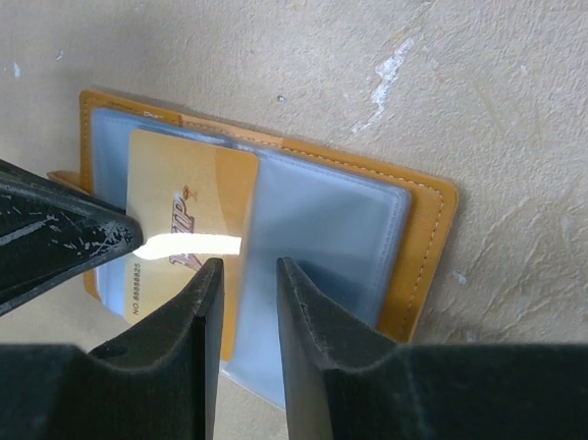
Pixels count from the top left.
Measured along the approach axis, the fingertips are short of the gold credit card at (191, 180) by 0.031 meters.
Centering the tool tip on the gold credit card at (191, 180) calls for a sideways translation of 0.022 meters left.
